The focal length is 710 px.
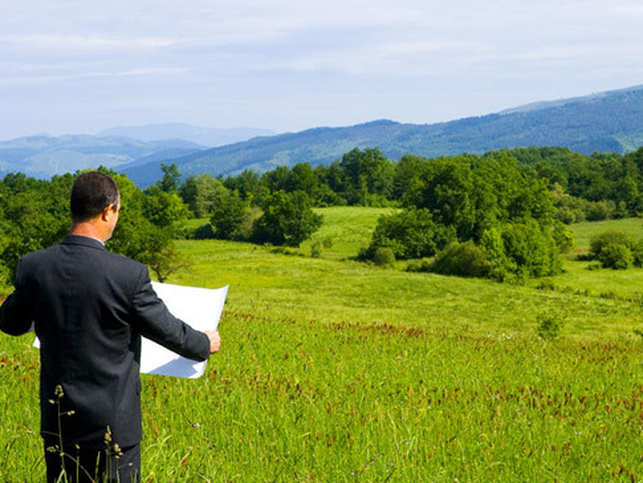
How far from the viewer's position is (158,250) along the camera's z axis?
6575cm

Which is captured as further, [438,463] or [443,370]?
[443,370]

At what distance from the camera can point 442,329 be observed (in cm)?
1705

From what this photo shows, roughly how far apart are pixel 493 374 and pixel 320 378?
8.45 feet

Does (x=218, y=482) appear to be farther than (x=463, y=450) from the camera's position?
No

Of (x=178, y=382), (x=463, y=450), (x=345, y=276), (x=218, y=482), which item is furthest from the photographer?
(x=345, y=276)

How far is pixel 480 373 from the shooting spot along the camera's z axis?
984 centimetres

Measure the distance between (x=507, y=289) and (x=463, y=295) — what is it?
5368mm

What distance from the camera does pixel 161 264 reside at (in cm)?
6696

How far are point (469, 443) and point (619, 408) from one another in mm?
2643

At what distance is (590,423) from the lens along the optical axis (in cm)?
747

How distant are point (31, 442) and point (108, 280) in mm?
2725

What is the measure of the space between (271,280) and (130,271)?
7224cm

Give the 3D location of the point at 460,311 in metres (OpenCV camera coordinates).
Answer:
(12.12, 6.08, 60.91)

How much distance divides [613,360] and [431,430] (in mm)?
6053

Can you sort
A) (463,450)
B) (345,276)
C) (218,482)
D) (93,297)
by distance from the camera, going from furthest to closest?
(345,276) > (463,450) > (218,482) > (93,297)

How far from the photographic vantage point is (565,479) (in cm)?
587

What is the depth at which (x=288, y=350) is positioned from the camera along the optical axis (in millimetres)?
10724

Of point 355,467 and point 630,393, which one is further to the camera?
point 630,393

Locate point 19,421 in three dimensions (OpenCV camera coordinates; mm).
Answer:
(-2683, 1606, 6626)

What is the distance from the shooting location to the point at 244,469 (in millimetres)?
5771

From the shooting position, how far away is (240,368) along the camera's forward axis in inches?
372

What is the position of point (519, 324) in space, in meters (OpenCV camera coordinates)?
(15.71, 6.62, 55.28)
